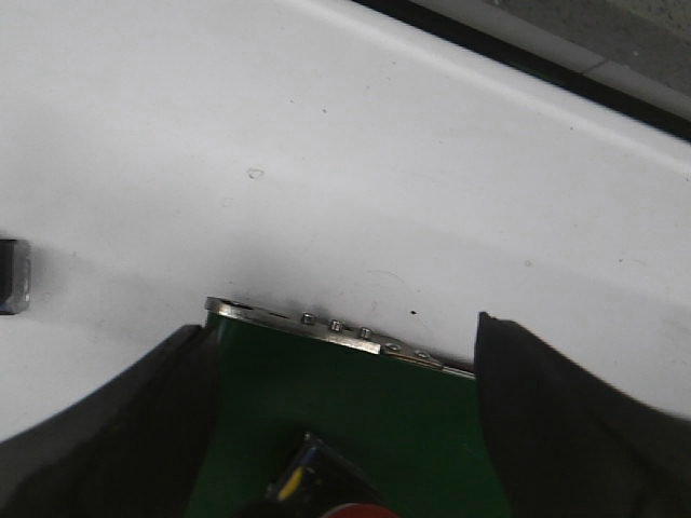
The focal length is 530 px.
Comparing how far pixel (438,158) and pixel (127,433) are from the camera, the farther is pixel (438,158).
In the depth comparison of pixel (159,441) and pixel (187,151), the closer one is pixel (159,441).
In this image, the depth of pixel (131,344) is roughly 28.5 cm.
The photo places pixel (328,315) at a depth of 30.8 cm.
